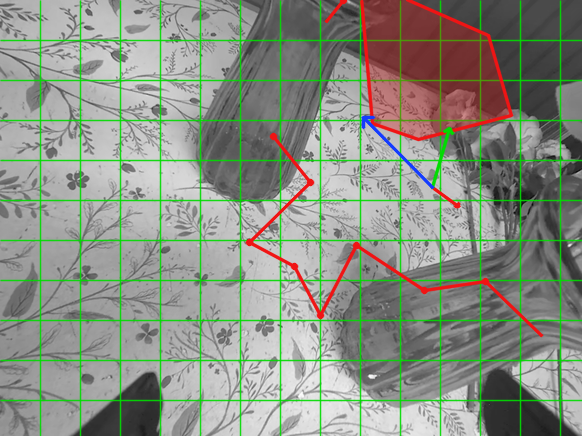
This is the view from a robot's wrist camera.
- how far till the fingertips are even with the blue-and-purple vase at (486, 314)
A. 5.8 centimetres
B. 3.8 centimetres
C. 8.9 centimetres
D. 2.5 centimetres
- C.
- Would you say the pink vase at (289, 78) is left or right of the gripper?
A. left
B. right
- A.
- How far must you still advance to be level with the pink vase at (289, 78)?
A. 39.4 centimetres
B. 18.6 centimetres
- B.
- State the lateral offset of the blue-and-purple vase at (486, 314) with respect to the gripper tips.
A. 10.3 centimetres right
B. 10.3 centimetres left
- A.
